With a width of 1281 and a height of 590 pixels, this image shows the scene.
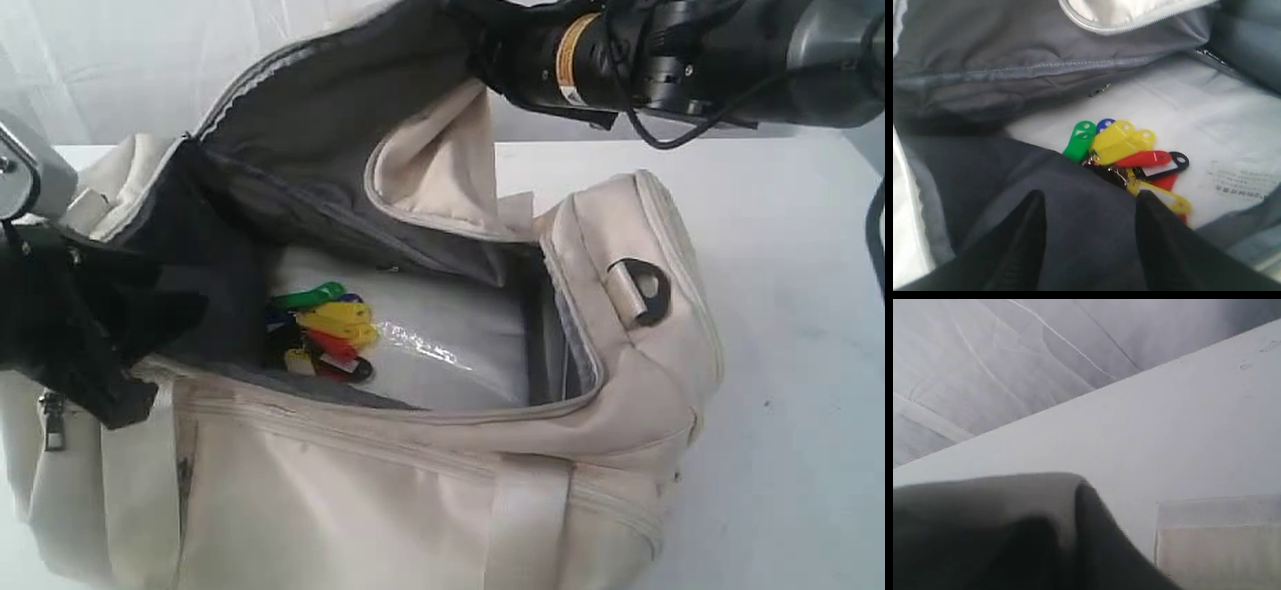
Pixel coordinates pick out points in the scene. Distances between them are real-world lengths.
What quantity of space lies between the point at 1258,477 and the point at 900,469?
61.9 centimetres

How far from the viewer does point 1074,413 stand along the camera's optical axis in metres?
0.544

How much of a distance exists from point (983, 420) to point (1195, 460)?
493mm

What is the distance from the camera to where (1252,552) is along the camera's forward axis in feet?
1.099

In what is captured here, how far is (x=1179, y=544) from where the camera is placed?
372 millimetres

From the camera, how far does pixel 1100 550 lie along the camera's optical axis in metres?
0.086

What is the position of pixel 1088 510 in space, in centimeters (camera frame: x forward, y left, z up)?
(10.2, 0.0, -1.5)

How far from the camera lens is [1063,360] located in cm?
62.8

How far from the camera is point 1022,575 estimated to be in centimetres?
7.8

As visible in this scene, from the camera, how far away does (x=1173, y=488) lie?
403 millimetres

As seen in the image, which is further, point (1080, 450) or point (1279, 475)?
point (1080, 450)

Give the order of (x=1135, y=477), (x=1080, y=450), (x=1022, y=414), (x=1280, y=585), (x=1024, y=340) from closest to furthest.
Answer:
1. (x=1280, y=585)
2. (x=1135, y=477)
3. (x=1080, y=450)
4. (x=1024, y=340)
5. (x=1022, y=414)

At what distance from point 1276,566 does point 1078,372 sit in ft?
1.333

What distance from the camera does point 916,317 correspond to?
1.880 feet

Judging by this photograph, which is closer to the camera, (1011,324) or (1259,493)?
(1259,493)

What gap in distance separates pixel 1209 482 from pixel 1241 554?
6.7 centimetres

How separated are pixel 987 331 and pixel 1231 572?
1.406ft

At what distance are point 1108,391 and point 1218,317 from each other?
15.6cm

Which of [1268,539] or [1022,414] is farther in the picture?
[1022,414]

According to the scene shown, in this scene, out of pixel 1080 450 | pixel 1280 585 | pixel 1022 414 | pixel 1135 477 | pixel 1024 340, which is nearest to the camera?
pixel 1280 585

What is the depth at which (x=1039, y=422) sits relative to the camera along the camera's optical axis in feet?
1.893

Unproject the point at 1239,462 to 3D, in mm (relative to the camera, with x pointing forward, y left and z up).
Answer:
(377, -127, -14)

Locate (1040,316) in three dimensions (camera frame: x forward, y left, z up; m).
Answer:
(0.554, 0.060, 0.168)
